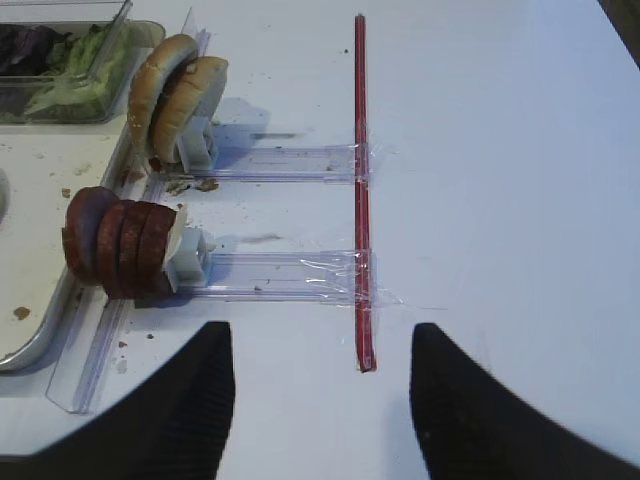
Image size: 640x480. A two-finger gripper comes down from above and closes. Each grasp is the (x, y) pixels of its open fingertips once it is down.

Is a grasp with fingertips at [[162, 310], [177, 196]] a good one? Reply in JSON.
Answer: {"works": true}

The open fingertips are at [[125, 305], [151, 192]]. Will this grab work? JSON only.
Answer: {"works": true}

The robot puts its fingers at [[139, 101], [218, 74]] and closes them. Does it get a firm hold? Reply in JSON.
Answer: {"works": false, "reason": "slips"}

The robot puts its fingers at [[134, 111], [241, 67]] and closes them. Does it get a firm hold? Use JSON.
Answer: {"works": false, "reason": "slips"}

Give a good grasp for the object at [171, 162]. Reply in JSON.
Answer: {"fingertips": [[119, 109], [236, 67]]}

